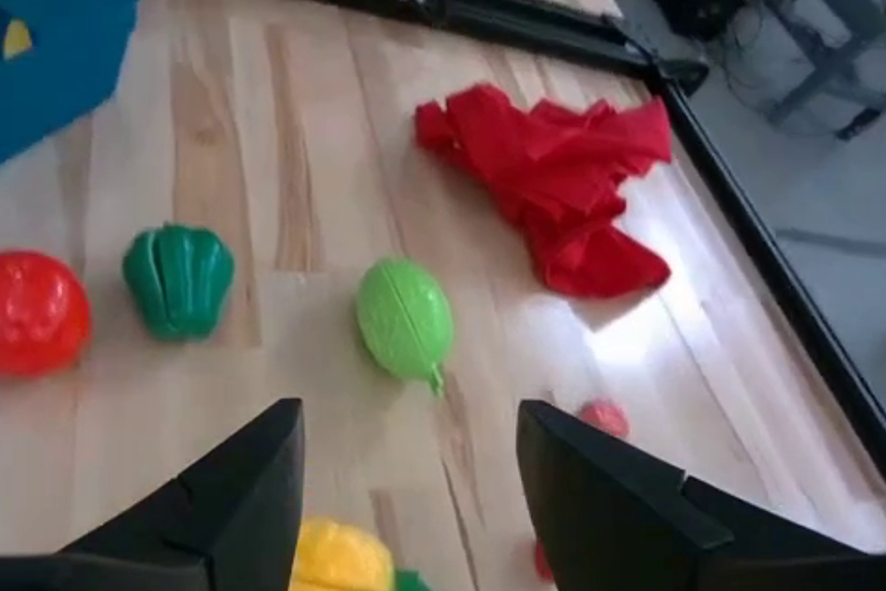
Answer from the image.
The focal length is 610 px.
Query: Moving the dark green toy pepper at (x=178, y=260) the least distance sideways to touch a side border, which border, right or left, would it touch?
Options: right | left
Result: left
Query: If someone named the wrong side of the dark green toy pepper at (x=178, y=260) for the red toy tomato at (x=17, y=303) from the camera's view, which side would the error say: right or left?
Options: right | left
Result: right
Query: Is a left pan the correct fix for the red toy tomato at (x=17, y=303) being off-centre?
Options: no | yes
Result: yes
